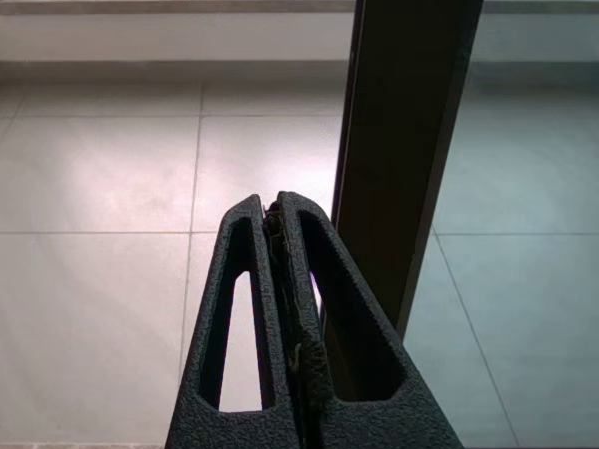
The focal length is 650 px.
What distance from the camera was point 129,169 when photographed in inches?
69.53

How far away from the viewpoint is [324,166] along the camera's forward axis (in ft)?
6.04

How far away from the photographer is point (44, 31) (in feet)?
6.88

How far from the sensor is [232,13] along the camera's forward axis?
6.999 ft

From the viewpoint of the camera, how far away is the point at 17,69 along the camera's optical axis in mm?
2148

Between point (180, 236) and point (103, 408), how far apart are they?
51.6cm

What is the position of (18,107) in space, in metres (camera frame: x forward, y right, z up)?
(1.956, -0.896, 0.373)

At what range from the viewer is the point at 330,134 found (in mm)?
1958

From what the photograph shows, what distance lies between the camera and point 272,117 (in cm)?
200.8

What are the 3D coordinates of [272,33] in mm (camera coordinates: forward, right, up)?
(2161, -97, 639)

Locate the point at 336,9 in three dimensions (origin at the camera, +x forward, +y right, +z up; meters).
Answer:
(2.150, 0.115, 0.708)

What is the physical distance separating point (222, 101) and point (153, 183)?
0.46 m

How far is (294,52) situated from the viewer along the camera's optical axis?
219.4 centimetres

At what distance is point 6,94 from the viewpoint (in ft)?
6.53
